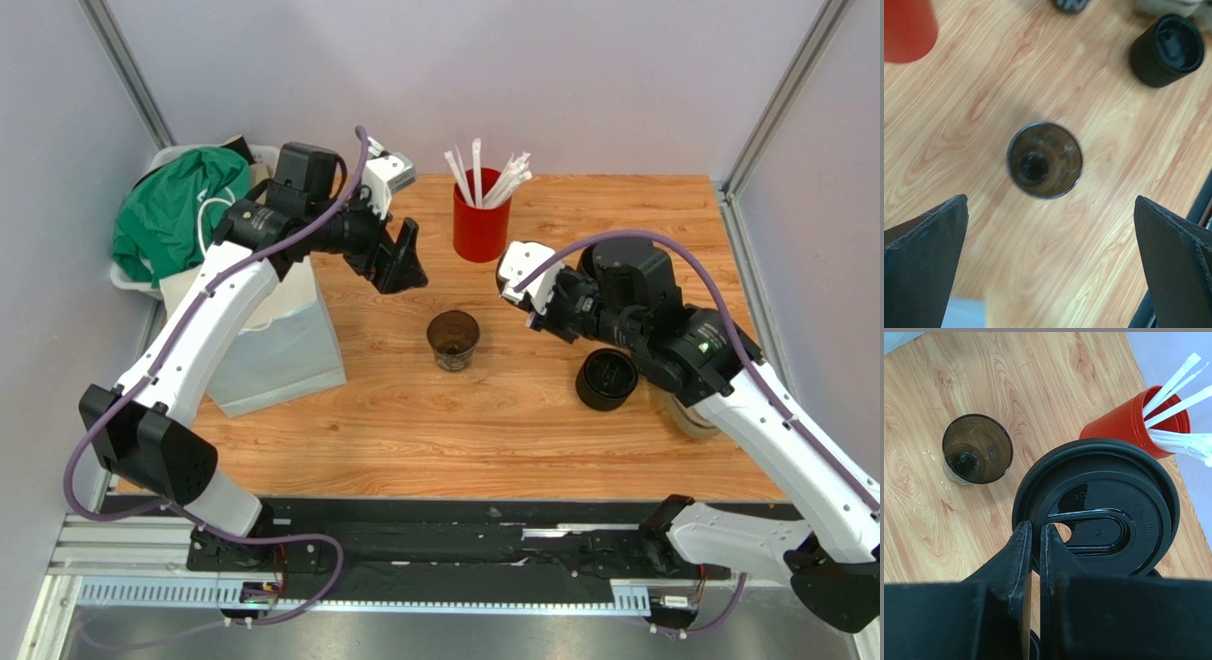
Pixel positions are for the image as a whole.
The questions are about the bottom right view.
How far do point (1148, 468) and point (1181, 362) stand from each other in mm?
540

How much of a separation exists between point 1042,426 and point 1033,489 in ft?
1.261

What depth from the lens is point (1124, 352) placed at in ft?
2.100

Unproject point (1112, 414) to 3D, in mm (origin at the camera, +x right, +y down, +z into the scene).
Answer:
(104, -132, 477)

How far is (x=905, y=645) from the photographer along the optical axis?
0.029m

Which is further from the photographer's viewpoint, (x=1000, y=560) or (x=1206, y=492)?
(x=1206, y=492)

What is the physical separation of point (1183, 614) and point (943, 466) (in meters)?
0.430

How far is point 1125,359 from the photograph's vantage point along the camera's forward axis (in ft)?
2.099

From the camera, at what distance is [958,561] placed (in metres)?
0.416

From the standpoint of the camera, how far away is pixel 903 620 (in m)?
0.031

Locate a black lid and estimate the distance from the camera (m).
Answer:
[1103, 503], 0.147 m

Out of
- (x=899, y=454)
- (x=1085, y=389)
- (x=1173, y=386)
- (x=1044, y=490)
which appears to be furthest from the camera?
(x=1085, y=389)

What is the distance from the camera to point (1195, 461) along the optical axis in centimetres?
63.4

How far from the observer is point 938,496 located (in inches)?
16.37

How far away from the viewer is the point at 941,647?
1.16 inches

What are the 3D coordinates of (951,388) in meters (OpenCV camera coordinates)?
(-0.150, -0.166, 0.447)

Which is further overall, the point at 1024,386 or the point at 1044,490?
the point at 1024,386

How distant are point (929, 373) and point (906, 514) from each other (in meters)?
0.215
